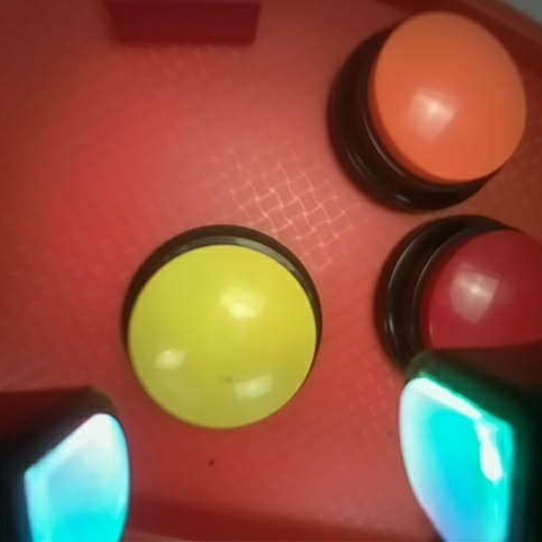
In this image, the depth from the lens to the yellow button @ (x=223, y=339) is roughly 5 inches.
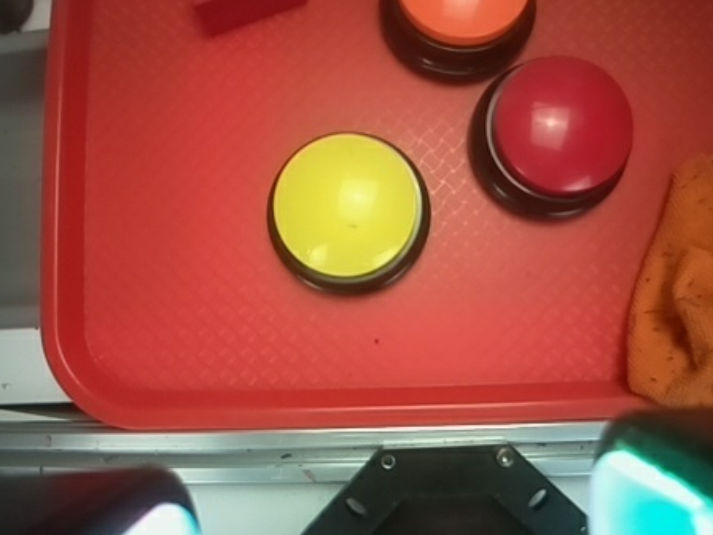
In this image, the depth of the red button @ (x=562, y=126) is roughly 10 inches.
